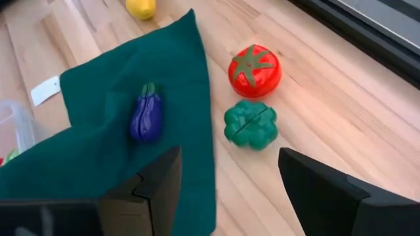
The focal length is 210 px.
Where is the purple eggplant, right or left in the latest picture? Left.
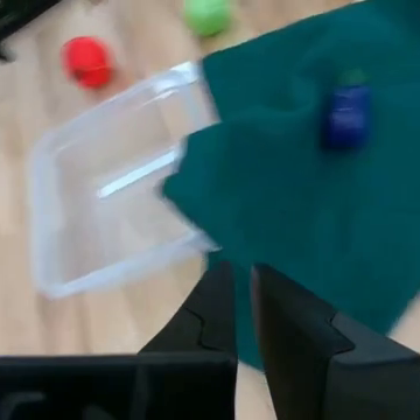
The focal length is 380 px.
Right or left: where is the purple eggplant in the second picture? Right.
